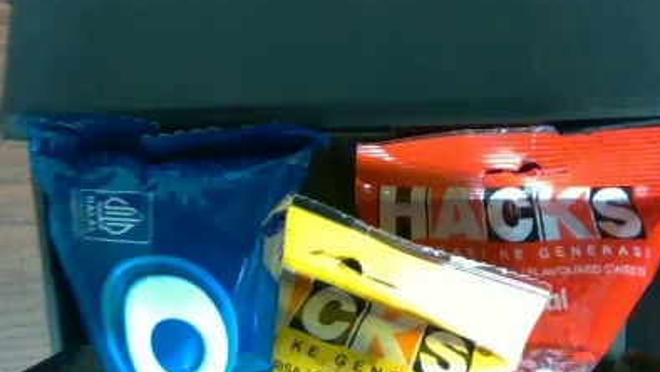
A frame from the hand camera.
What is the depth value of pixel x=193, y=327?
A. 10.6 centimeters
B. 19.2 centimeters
A
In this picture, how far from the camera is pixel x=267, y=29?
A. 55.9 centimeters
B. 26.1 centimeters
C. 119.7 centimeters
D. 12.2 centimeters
D
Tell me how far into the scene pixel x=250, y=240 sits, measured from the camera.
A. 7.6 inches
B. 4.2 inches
B
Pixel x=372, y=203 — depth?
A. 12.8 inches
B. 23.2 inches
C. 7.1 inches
C
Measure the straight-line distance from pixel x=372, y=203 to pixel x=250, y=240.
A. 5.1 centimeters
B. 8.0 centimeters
B
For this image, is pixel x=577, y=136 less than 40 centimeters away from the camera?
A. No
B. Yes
B
